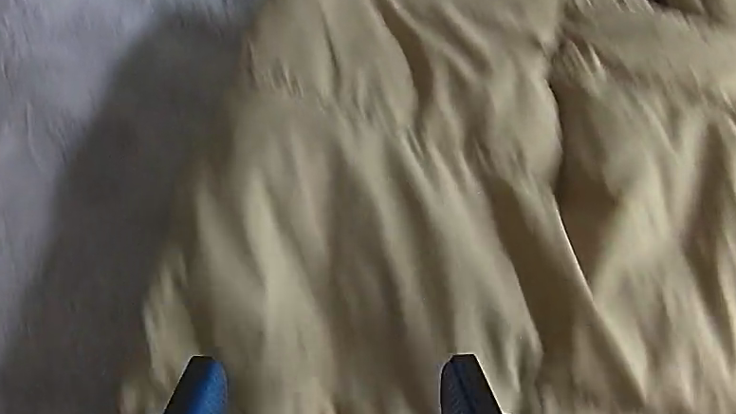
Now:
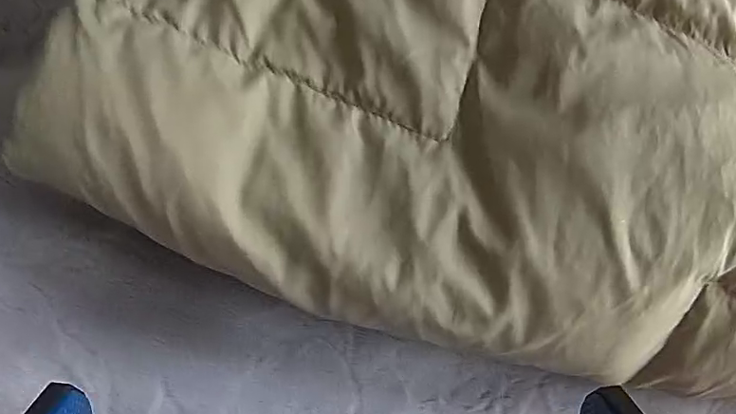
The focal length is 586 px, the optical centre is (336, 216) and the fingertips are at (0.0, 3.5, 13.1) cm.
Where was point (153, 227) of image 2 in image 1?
out of view
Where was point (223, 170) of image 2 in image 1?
out of view
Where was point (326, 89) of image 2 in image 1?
out of view
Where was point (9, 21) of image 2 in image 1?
[50, 354]
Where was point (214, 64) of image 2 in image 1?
out of view
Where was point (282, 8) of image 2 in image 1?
out of view
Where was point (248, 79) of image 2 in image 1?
out of view
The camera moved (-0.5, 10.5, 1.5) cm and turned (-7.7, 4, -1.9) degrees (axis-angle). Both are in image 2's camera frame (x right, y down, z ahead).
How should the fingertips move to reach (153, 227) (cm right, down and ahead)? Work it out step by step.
Match in image 1: out of view, so can't triangulate
Depth by eye ≈ 14.7 cm
Right of the camera ≈ -4.8 cm
Down from the camera ≈ 0.3 cm
From the fingertips = (right, down, depth) - fingertips = (-4.8, 0.3, 14.7) - (0.0, 3.5, 13.1) = (-4.8, -3.2, 1.6) cm
Is that point where the fingertips would close? no
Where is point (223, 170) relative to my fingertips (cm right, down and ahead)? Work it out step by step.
Match in image 1: out of view, so can't triangulate
Depth by eye ≈ 14.5 cm
Right of the camera = (x - centre x) · depth / focal length = (223 - 336) · 14.5 / 586 = -2.8 cm
Down from the camera = (y - centre y) · depth / focal length = (170 - 216) · 14.5 / 586 = -1.1 cm
From the fingertips = (right, down, depth) - fingertips = (-2.8, -1.1, 14.5) - (0.0, 3.5, 13.1) = (-2.8, -4.6, 1.4) cm
Is that point where the fingertips would close? no
